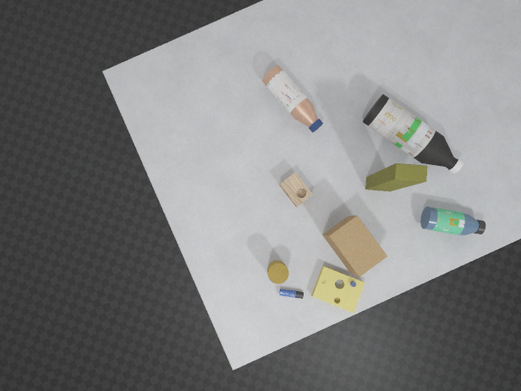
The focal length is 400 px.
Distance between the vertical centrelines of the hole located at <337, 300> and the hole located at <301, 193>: 237 mm
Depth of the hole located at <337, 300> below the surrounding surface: 14 mm
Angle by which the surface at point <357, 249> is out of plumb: 90°
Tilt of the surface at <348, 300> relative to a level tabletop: 0°
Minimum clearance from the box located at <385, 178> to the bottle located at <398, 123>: 57 mm
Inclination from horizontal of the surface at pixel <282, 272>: 0°
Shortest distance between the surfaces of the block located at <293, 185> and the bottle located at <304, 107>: 94 mm
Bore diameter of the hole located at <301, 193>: 21 mm
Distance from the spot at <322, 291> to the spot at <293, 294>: 62 mm
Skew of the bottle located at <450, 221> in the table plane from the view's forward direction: 81°
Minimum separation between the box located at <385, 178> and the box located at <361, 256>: 70 mm
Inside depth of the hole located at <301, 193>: 12 mm
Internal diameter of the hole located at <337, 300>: 13 mm
